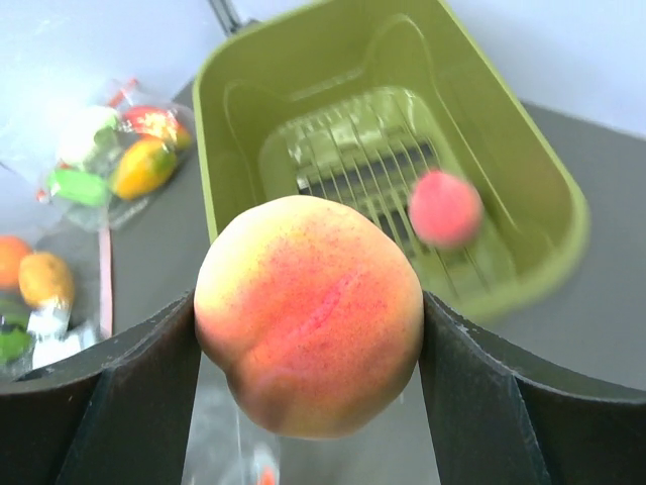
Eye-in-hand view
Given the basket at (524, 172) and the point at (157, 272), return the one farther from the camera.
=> the point at (157, 272)
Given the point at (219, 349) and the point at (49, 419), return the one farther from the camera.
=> the point at (219, 349)
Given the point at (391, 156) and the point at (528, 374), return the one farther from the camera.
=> the point at (391, 156)
